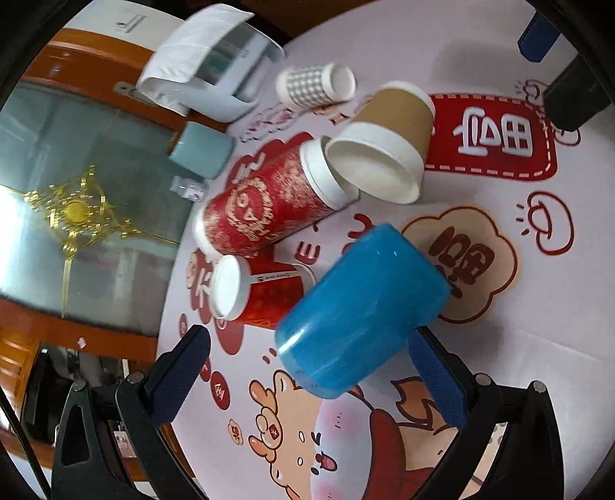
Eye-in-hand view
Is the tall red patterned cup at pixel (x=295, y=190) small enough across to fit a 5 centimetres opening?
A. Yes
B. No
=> B. No
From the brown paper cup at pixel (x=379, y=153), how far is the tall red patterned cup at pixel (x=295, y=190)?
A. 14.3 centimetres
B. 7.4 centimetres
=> B. 7.4 centimetres
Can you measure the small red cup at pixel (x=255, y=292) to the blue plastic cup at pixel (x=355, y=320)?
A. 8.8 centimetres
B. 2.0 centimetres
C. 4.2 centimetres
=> A. 8.8 centimetres
